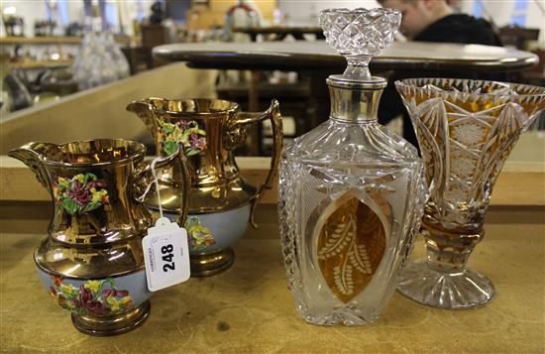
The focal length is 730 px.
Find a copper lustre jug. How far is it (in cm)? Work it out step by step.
Location: (97, 228)
Edge pixels: (91, 141), (103, 333)
Size in pixels = √((103 − 91)² + (333 − 141)²) = 192 px
Real size ≈ 15.6 cm
Depth = focal length × real size ÷ size in pixels = 730 × 15.6 ÷ 192 = 59.3 cm
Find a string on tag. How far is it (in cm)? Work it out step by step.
Location: (157, 187)
Edge pixels: (154, 159), (158, 220)
Size in pixels = √((158 − 154)² + (220 − 159)²) = 61 px
Real size ≈ 5.1 cm
Depth = focal length × real size ÷ size in pixels = 730 × 5.1 ÷ 61 = 61.0 cm
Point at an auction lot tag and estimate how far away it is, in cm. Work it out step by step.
Location: (165, 255)
Edge pixels: (163, 288), (166, 218)
Size in pixels = √((166 − 163)² + (288 − 218)²) = 70 px
Real size ≈ 5.7 cm
Depth = focal length × real size ÷ size in pixels = 730 × 5.7 ÷ 70 = 59.4 cm
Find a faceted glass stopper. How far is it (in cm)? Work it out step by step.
Location: (360, 36)
Edge pixels: (335, 50), (398, 11)
Size in pixels = √((398 − 335)² + (50 − 11)²) = 74 px
Real size ≈ 5.9 cm
Depth = focal length × real size ÷ size in pixels = 730 × 5.9 ÷ 74 = 58.2 cm
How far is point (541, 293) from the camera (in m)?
0.706
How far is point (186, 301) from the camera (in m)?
0.674
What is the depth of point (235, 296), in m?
0.686
